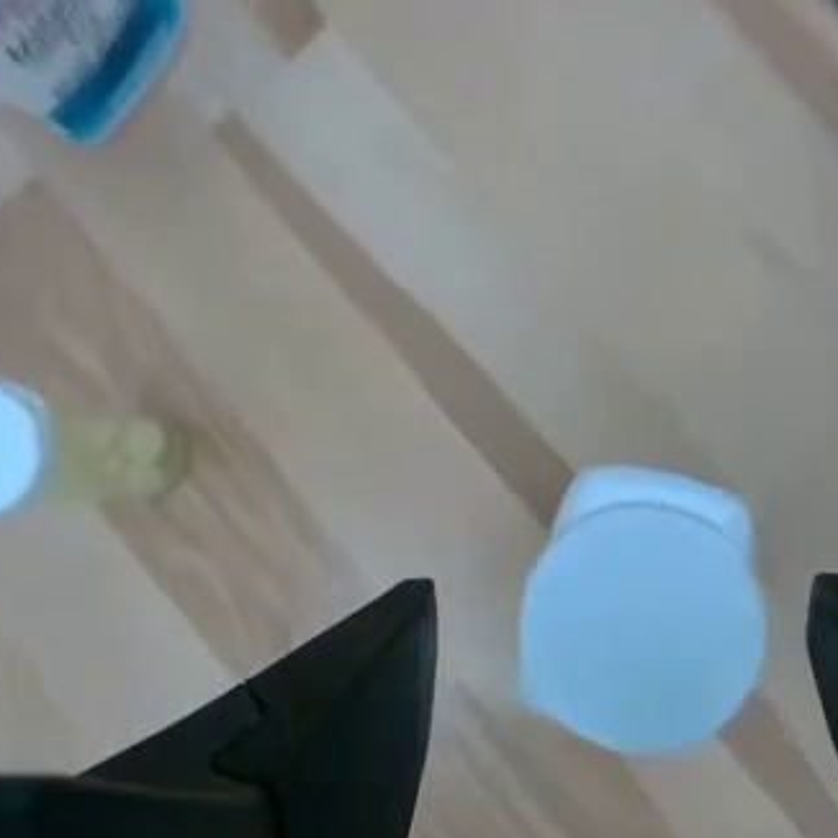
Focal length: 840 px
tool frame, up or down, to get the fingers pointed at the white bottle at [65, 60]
Up.
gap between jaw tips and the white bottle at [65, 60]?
0.192 m.
